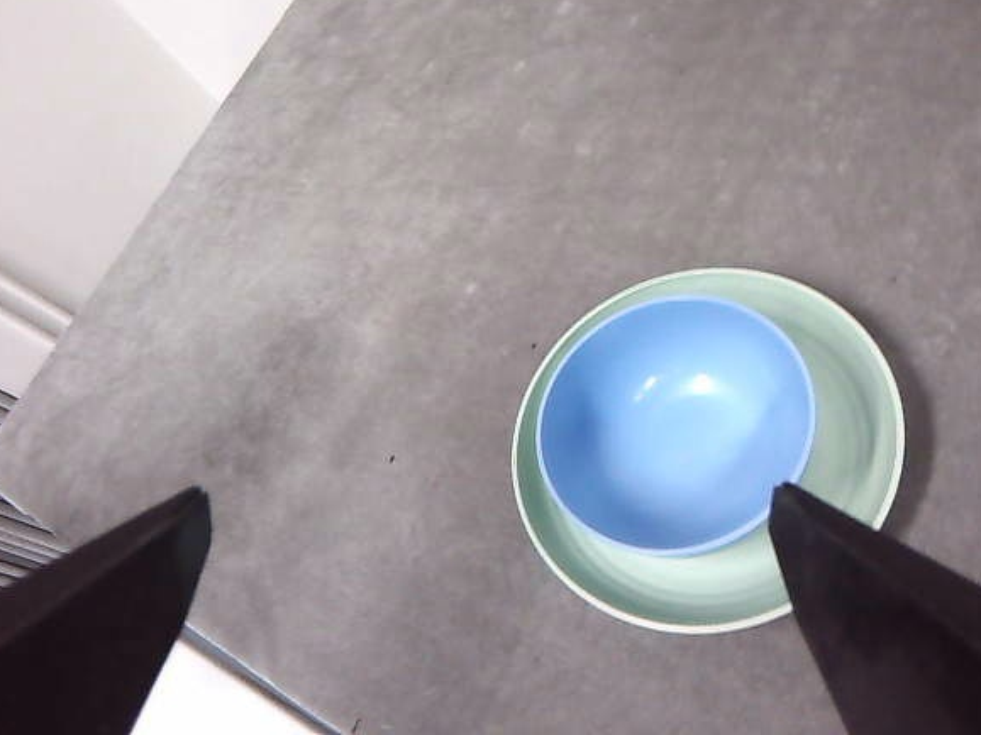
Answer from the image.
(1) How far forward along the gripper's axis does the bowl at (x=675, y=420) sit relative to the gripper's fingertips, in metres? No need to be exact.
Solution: about 0.27 m
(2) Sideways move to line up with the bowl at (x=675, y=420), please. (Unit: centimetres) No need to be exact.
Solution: 10 cm right
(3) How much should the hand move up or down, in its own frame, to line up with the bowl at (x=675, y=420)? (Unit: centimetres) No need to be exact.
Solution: 13 cm down
